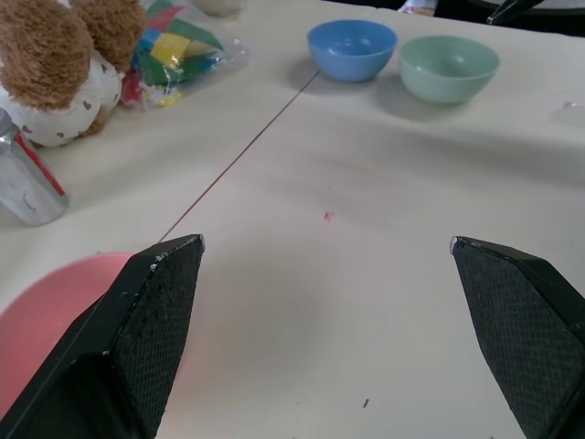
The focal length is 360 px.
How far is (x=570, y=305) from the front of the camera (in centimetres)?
6.4

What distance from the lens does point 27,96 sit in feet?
1.032

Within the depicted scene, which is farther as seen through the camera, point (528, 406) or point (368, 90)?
point (368, 90)

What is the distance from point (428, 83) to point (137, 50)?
358 millimetres

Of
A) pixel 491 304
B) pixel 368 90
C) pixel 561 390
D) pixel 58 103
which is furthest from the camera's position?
pixel 368 90

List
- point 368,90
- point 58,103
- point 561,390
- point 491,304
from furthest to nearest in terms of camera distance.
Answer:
1. point 368,90
2. point 58,103
3. point 491,304
4. point 561,390

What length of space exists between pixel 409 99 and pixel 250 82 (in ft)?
0.700

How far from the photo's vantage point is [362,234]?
12.41 inches

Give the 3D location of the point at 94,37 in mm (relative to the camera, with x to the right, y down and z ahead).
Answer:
(-200, -185, 360)

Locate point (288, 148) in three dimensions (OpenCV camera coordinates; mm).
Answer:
(-5, -80, 401)

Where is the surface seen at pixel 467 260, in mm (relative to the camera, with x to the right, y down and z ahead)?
(47, 11, 97)

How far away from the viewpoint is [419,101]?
0.461m

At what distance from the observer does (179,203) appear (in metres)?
0.345

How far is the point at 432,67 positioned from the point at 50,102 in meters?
0.451

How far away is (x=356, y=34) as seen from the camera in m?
0.518

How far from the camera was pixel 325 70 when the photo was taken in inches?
18.87

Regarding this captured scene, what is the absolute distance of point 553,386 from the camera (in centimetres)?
6.3

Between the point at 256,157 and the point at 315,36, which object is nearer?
the point at 256,157

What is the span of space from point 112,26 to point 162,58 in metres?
0.096

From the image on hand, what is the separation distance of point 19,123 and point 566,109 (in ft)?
2.005

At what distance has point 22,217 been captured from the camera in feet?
1.021

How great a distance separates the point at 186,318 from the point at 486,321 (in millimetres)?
72

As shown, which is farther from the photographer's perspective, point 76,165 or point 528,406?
point 76,165
